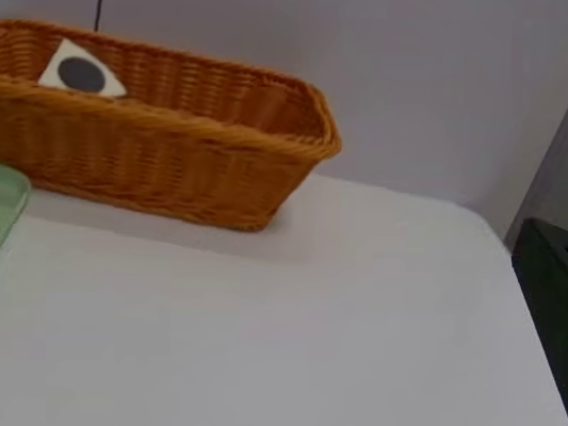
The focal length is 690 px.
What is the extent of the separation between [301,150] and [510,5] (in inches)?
11.20

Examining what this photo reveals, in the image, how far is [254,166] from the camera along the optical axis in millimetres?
481

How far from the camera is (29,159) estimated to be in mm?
486

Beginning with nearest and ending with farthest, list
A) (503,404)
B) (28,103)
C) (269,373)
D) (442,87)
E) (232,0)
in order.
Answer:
(269,373) < (503,404) < (28,103) < (232,0) < (442,87)

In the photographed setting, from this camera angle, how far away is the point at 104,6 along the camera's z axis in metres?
0.608

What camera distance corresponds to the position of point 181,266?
1.485 ft

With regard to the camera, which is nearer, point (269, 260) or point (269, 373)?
point (269, 373)

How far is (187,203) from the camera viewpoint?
1.662ft

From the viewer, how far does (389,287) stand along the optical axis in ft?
1.670

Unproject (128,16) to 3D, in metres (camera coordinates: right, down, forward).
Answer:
(-0.139, -0.173, 0.614)

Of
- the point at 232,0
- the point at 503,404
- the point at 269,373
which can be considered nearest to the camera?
the point at 269,373

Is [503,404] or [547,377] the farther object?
[547,377]

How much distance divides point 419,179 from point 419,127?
5.4 cm

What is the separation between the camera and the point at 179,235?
49.3cm

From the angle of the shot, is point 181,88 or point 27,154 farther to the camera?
point 181,88

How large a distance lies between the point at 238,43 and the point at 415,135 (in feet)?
0.626

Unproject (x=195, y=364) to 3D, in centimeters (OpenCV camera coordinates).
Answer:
(-4.8, 8.2, 36.5)

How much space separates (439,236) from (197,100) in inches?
9.54

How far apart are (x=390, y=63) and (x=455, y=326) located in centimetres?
27.2

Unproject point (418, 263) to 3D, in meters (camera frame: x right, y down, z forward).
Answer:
(0.103, 0.041, 0.561)

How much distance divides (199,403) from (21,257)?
0.156 meters

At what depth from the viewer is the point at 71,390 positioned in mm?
318

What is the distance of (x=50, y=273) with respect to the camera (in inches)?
15.89
